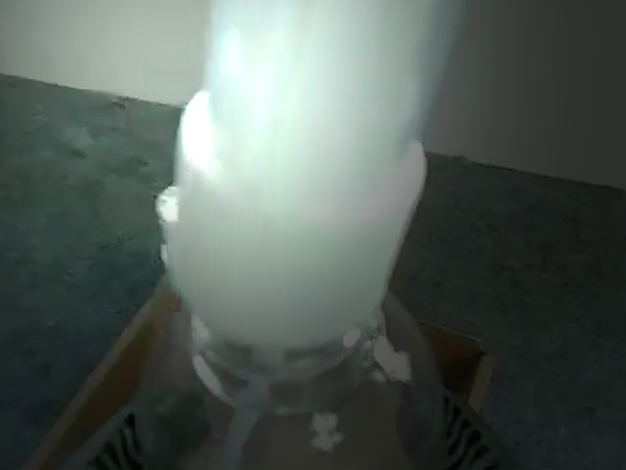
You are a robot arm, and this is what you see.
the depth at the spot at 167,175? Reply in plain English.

The camera's distance to the spot at 167,175 comes out to 16.2 inches.

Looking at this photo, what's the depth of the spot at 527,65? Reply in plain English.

The camera's distance to the spot at 527,65 comes out to 14.3 inches.

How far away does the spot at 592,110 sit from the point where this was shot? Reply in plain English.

The distance between the lens and the spot at 592,110 is 14.7 inches.

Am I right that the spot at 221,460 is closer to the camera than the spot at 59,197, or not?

Yes.

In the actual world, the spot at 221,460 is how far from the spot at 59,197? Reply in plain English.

A straight line from the spot at 221,460 to the spot at 59,197 would be 13.5 inches long.

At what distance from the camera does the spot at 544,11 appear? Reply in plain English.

The distance from the camera to the spot at 544,11 is 13.3 inches.

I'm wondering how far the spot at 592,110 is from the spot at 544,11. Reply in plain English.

The real-world distance between the spot at 544,11 and the spot at 592,110 is approximately 2.7 inches.

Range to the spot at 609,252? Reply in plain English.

The spot at 609,252 is at a depth of 14.8 inches.

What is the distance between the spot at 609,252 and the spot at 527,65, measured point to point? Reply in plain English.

A string stretched from the spot at 609,252 to the spot at 527,65 would measure 4.6 inches.

